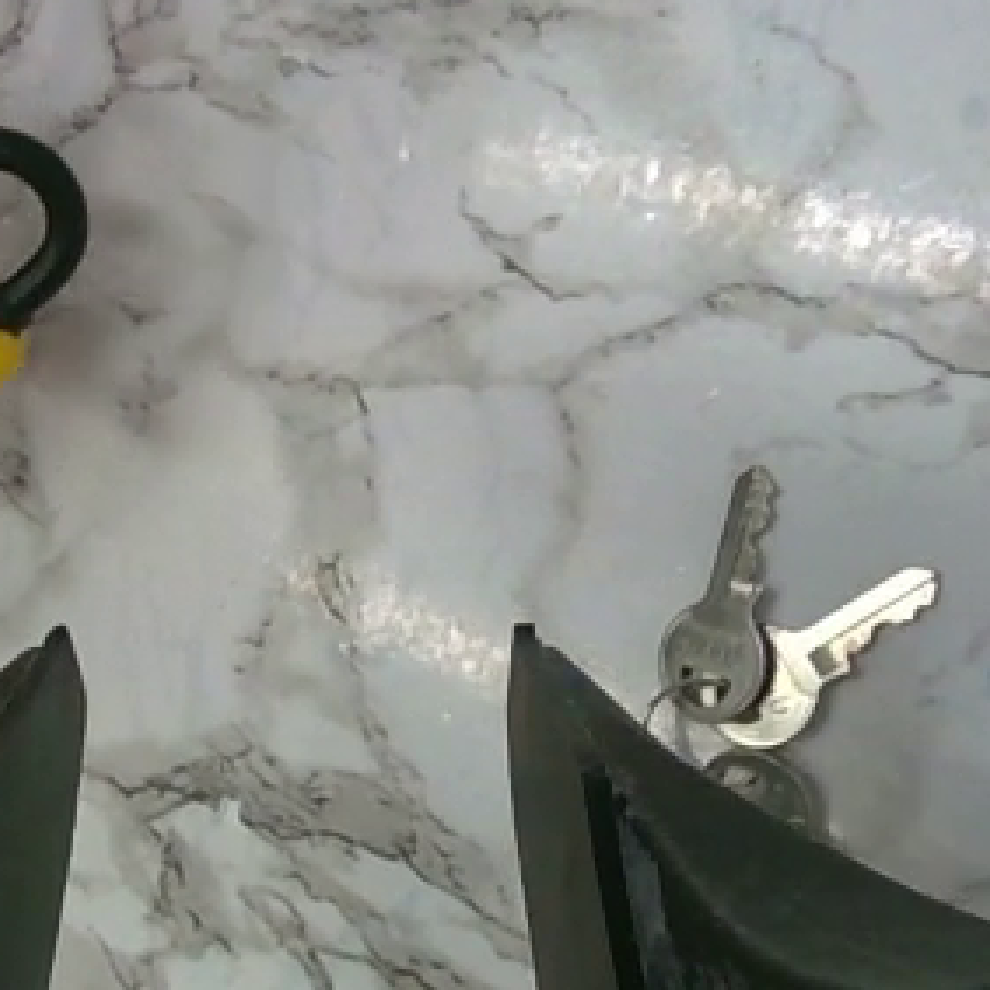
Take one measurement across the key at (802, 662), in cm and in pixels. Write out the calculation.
Actual size ≈ 3.6 cm
Opposite edges: (726, 737), (894, 573)
Size in the image = sqrt((894 - 726)^2 + (737 - 573)^2) = 235 px
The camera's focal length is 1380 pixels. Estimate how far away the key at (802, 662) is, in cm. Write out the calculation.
Distance = focal length * actual size / size in the image = 1380 * 3.6 / 235 = 21.1 cm
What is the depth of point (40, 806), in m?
0.128
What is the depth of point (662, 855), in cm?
8.8
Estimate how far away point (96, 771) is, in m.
0.294
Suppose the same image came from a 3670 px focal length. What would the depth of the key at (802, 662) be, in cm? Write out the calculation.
Distance = focal length * actual size / size in the image = 3670 * 3.6 / 235 = 56.2 cm
